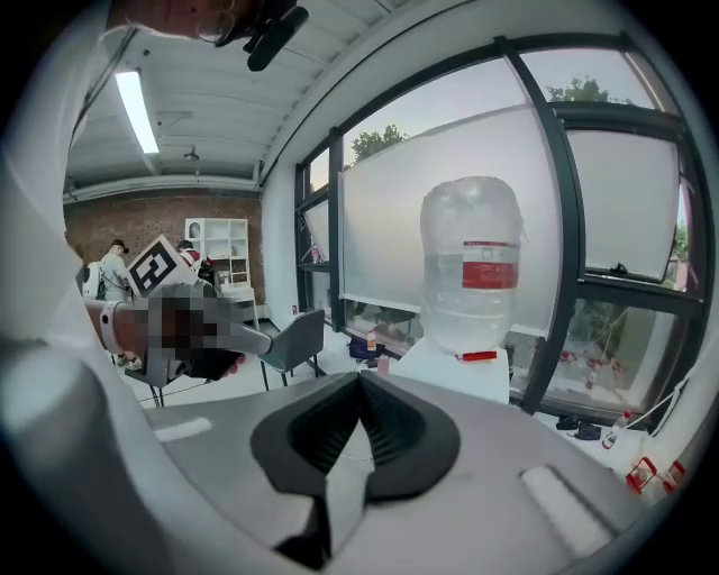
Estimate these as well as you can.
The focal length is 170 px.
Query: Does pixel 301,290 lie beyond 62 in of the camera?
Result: Yes.
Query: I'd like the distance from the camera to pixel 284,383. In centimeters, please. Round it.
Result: Approximately 106 cm.
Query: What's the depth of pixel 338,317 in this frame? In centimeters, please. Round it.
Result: Approximately 174 cm.
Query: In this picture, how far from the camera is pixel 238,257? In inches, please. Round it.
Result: Approximately 96 in.
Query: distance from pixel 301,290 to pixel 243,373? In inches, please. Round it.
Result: Approximately 52 in.
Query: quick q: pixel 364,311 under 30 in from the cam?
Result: No.
